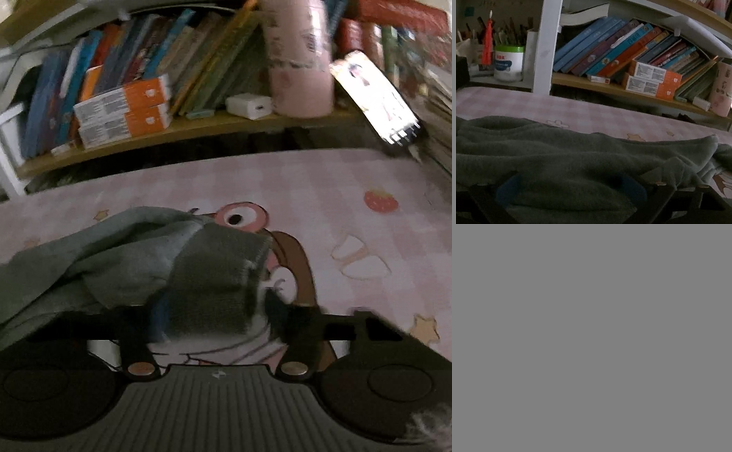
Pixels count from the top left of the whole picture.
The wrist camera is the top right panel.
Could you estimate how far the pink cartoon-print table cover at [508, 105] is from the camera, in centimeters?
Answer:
The pink cartoon-print table cover at [508, 105] sits about 35.8 centimeters away.
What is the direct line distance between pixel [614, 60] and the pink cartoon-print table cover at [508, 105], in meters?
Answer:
My estimate is 0.309 meters.
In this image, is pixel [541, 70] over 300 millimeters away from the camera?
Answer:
Yes.
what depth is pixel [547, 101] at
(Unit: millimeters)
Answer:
417 millimeters or so.
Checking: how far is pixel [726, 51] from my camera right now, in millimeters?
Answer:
About 441 millimeters from the camera.
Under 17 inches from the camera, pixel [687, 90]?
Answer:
No.
